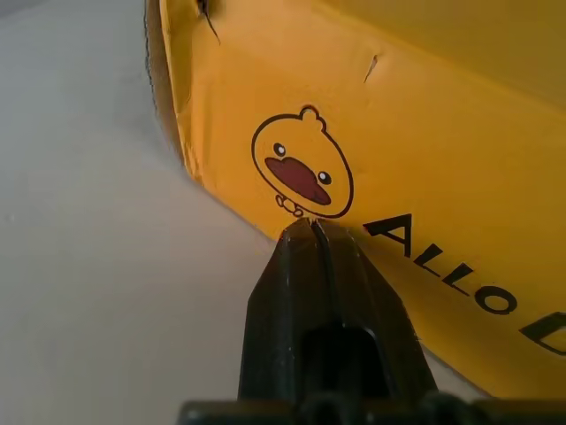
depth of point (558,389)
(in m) Roughly 0.083 m.
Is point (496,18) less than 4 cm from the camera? Nope.
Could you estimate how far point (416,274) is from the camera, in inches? Roughly 3.4 in.
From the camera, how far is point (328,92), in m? Roughly 0.074 m.
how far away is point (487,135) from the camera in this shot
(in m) Roughly 0.062 m.
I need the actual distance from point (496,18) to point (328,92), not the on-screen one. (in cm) Roughly 4.0 cm.
